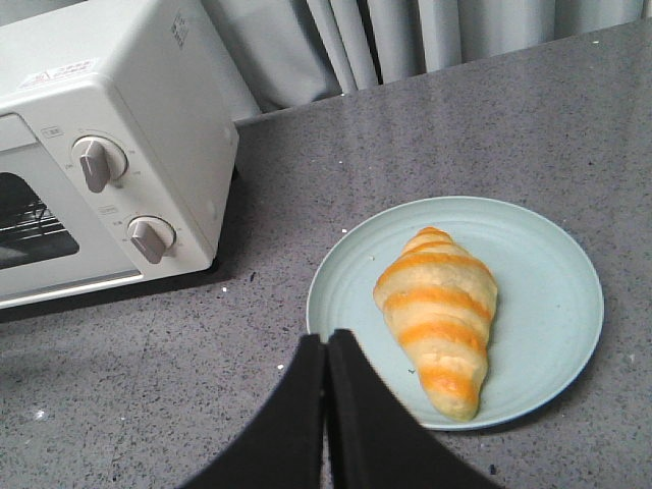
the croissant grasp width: 7.4 centimetres.
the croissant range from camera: 32.3 centimetres.
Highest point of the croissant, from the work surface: 5.2 centimetres.
